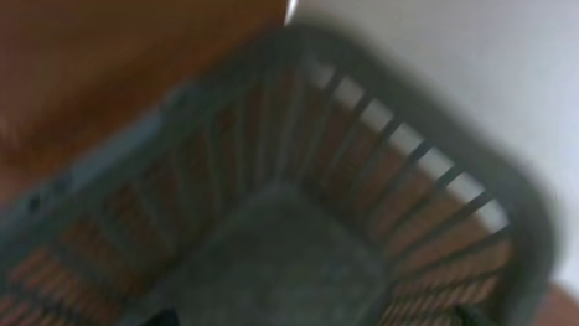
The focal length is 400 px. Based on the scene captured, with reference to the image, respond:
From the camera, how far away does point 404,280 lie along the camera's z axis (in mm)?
487

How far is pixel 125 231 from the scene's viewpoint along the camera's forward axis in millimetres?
352

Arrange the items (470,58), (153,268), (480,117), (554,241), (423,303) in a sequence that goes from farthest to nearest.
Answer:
(480,117), (470,58), (153,268), (423,303), (554,241)

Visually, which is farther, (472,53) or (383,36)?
(383,36)

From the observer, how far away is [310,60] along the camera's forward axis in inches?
14.41

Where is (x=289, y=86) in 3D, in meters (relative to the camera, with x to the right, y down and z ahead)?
(0.001, -0.074, 0.399)

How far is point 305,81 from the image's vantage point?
39.4 centimetres

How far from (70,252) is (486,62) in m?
0.478

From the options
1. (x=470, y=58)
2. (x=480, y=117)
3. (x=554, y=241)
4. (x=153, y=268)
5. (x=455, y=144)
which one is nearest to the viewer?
(x=554, y=241)

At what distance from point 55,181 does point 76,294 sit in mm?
141

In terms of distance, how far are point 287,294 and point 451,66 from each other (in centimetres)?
35.9

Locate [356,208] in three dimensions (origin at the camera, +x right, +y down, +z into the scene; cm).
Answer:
(8.5, 5.8, 50.0)

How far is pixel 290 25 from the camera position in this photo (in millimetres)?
344

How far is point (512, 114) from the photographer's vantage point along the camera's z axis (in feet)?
1.632

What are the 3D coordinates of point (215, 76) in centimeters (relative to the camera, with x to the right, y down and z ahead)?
(-5.7, -6.7, 32.0)

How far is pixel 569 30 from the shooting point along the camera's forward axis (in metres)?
0.394

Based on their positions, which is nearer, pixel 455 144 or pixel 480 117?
pixel 455 144

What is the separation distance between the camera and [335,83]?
37.9 centimetres

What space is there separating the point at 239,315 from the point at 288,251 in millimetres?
97

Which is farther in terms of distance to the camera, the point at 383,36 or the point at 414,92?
the point at 383,36

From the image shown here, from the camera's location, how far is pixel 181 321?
46.0 centimetres

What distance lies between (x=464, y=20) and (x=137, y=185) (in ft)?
1.318

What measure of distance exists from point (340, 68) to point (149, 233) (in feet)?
0.769
